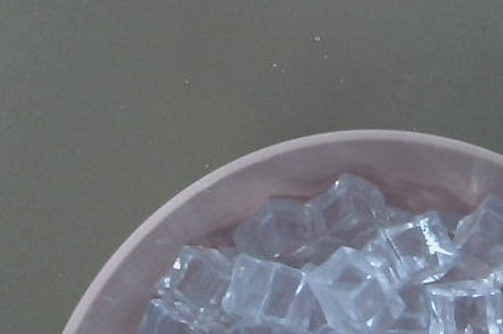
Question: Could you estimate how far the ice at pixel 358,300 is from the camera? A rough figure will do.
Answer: Estimated at 21 cm.

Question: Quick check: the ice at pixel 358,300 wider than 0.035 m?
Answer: No

